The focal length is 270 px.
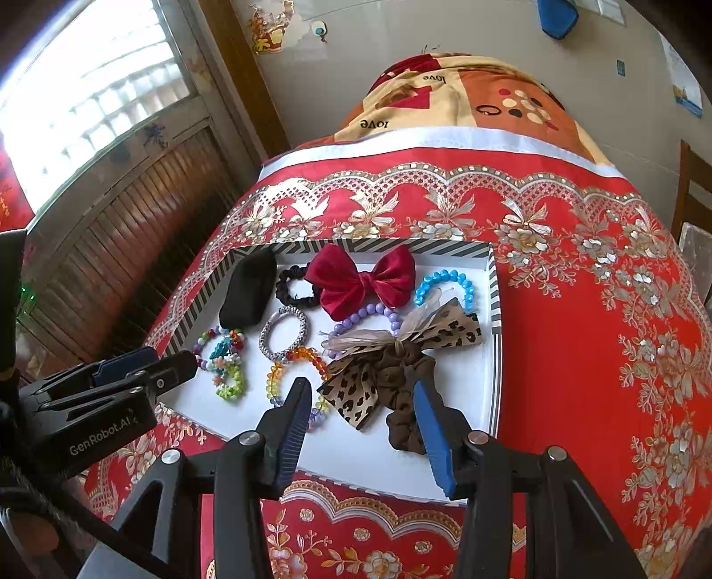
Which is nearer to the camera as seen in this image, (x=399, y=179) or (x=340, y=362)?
(x=340, y=362)

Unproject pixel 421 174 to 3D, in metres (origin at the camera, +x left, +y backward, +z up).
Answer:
(-0.091, -0.353, 0.205)

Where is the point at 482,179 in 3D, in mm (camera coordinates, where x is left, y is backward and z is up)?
(-176, -327, 194)

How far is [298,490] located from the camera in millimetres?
182

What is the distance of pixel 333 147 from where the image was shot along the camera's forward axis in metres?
0.432

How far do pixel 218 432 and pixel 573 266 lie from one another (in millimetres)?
416

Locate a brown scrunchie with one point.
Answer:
(407, 414)

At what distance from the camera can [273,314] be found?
0.288 meters

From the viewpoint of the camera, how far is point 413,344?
205 millimetres

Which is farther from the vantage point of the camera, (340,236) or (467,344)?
(340,236)

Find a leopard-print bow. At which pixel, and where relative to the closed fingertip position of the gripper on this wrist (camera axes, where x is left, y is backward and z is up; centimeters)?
[387, 370], offset (-2.0, -6.7, -0.2)

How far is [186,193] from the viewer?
0.507 m

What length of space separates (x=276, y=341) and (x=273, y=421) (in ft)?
0.634

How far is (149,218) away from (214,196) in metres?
0.204

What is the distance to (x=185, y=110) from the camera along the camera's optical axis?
413 millimetres

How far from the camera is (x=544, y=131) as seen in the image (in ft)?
1.015

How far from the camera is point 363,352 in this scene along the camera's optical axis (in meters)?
0.200

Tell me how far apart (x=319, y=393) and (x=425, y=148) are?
380mm

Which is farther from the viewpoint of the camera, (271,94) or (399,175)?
(271,94)
